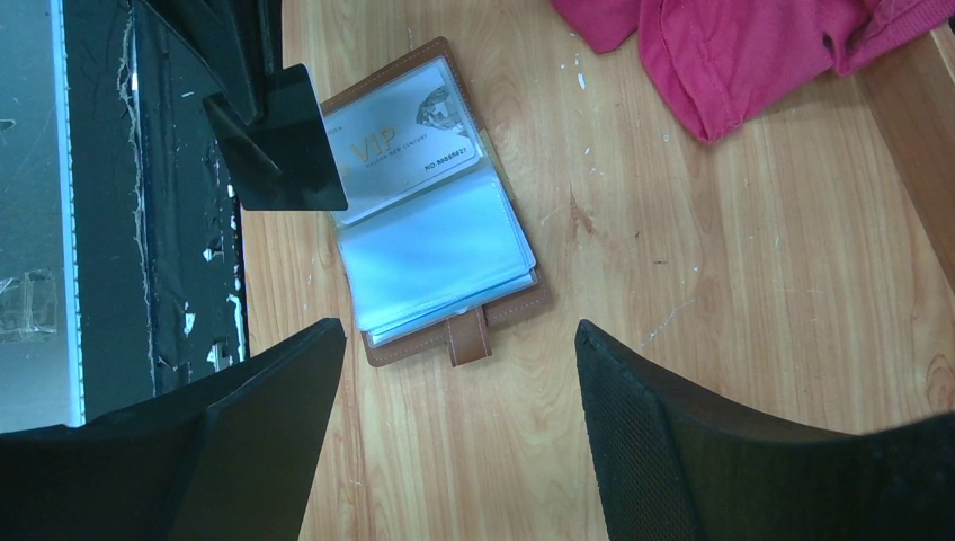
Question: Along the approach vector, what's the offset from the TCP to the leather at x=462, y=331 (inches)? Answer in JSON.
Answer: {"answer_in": 2.1}

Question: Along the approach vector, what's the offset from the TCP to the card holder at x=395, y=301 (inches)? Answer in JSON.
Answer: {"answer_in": 2.7}

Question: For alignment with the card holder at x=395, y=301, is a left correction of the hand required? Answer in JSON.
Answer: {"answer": true}

